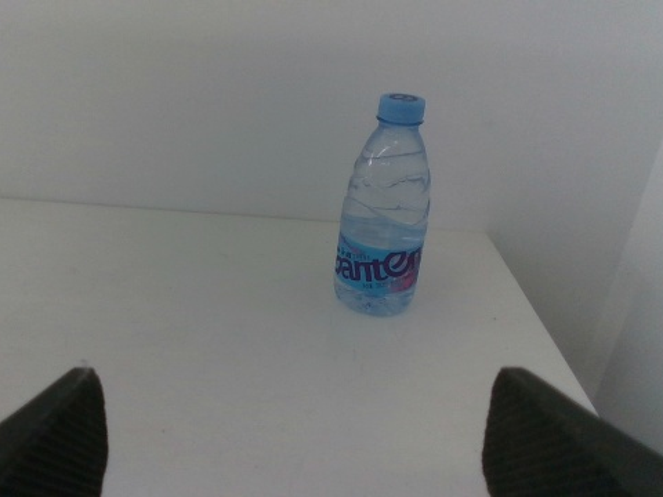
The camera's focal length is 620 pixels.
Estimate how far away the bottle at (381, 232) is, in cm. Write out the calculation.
Real size ≈ 16.7 cm
Edge pixels: (370, 314), (402, 94)
Apparent size = √((402 - 370)² + (314 - 94)²) = 222 px
Depth = focal length · real size / apparent size = 620 · 16.7 / 222 = 46.6 cm
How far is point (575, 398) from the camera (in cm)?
42.7
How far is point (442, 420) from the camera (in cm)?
39.6
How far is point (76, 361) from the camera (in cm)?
41.6
